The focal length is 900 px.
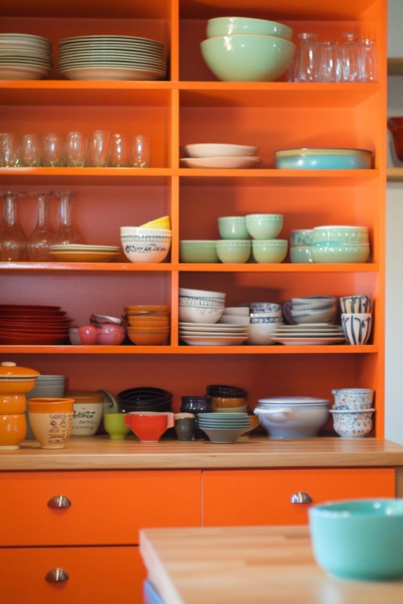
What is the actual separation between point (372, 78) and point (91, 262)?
1.18 meters

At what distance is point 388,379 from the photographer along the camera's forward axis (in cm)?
353

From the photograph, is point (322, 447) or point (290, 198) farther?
point (290, 198)

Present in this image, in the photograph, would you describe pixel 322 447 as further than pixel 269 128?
No

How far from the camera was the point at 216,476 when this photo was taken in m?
2.76

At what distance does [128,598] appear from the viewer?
269cm

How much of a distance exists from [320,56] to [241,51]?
30cm

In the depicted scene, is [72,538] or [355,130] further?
[355,130]

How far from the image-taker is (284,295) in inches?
133

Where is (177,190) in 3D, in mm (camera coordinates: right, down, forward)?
(-83, -384, 3070)

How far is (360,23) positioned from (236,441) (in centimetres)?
162

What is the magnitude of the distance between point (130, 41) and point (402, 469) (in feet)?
5.51

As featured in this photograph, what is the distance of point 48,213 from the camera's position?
3184mm

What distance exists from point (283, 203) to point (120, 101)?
717 mm

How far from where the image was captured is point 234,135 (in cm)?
337

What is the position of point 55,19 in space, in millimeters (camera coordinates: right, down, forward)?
(-540, -1047, 3318)

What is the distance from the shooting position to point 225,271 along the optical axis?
121 inches

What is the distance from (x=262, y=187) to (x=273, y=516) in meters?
1.25

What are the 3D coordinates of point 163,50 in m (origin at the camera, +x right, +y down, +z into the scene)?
(-0.13, -0.88, 3.13)

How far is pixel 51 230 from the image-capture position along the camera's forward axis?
128 inches

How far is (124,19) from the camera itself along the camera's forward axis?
10.9ft
